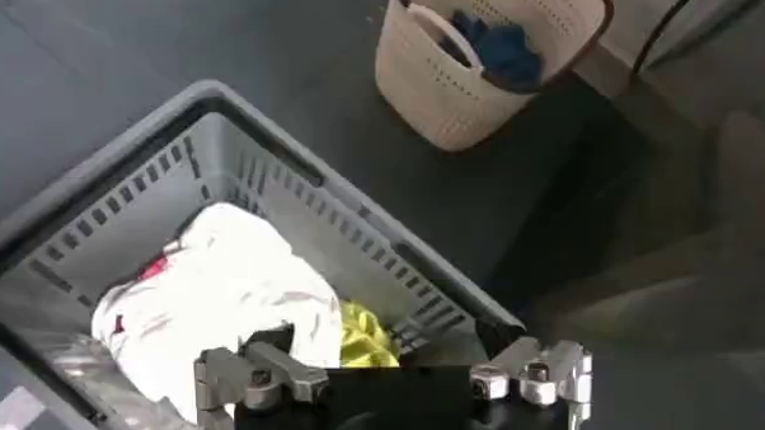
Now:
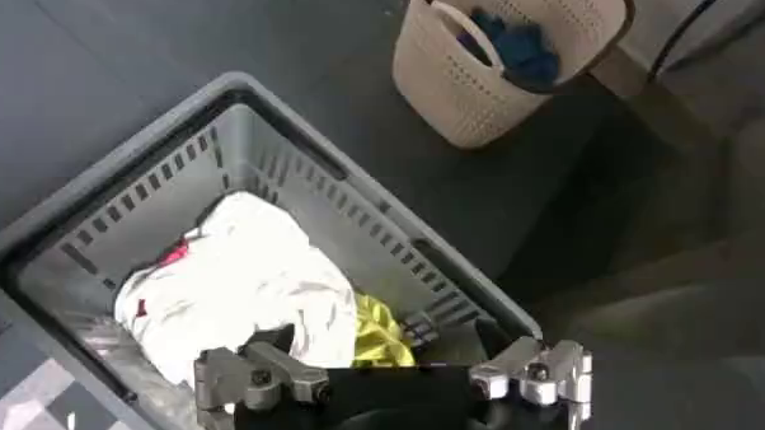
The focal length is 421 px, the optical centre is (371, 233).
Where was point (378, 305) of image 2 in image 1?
[363, 313]
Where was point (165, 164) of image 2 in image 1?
[137, 177]
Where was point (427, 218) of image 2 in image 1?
[410, 222]
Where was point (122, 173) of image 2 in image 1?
[90, 187]
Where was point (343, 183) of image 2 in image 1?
[321, 190]
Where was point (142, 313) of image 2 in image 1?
[120, 329]
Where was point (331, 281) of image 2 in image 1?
[315, 290]
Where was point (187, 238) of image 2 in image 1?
[166, 251]
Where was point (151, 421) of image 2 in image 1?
out of view
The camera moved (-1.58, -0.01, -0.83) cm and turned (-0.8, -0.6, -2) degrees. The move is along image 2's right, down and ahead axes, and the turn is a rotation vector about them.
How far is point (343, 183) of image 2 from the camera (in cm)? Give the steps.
In image 1: (321, 190)
Lens distortion: small
With the camera's turn undone = (321, 190) rotated by (0.8, 0.6, 2) degrees = (327, 182)
Parallax in x = 327 - 343 = -16 px
Pixels from centre = 327 - 371 = -44 px
Depth = (focal length · move right - pixels from centre · move ahead) / parallax = (421 · (-1.58) - (-44) · (-0.83)) / (-16) = (-665.18 - 36.52) / (-16) = -701.7 / (-16) = 43.9 cm
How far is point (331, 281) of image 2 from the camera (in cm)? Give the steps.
In image 1: (315, 290)
Lens distortion: small
With the camera's turn undone = (315, 290) rotated by (0.8, 0.6, 2) degrees = (318, 282)
Parallax in x = 318 - 331 = -13 px
Pixels from centre = 318 - 371 = -53 px
Depth = (focal length · move right - pixels from centre · move ahead) / parallax = (421 · (-1.58) - (-53) · (-0.83)) / (-13) = (-665.18 - 43.99) / (-13) = -709.17 / (-13) = 54.6 cm
